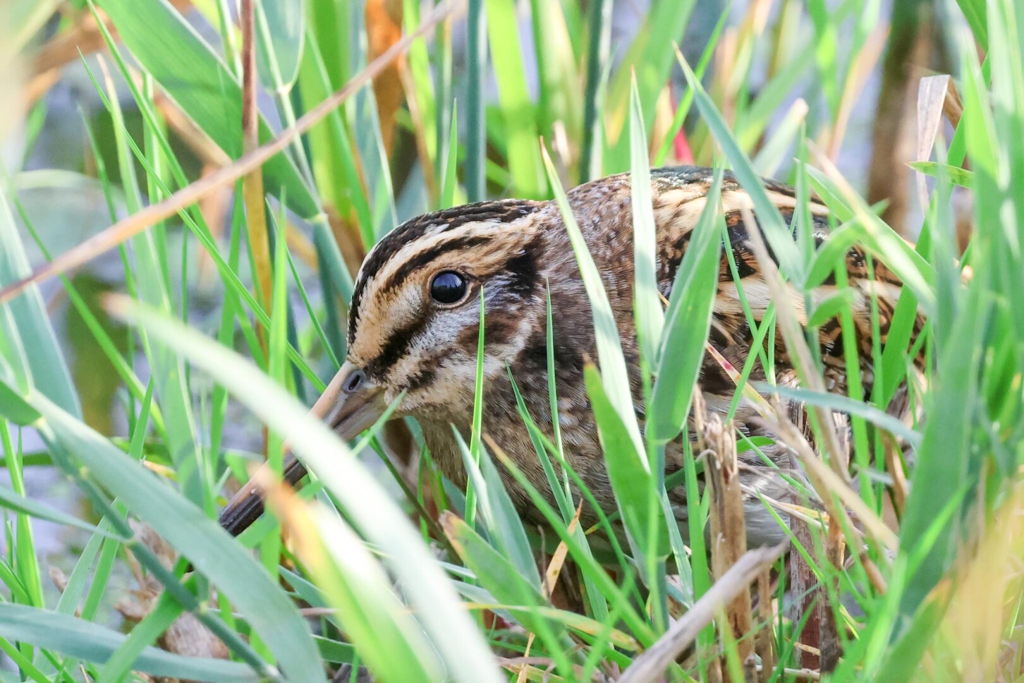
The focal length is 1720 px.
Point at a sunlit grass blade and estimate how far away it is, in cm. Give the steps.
Pixel: (601, 319)
Opposite edges: (546, 150), (644, 464)
Span in the image = √((644 - 546)² + (464 - 150)²) = 329 px
Real span ≈ 5.7 cm
Depth = focal length × real span / span in the image = 1720 × 5.7 / 329 = 29.8 cm
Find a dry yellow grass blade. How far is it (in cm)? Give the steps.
Pixel: (726, 518)
Opposite edges: (698, 391), (746, 668)
Span in the image = √((746 - 698)² + (668 - 391)²) = 281 px
Real span ≈ 5.0 cm
Depth = focal length × real span / span in the image = 1720 × 5.0 / 281 = 30.6 cm
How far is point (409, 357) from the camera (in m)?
0.381
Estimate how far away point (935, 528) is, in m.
0.268
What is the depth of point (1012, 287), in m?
0.272
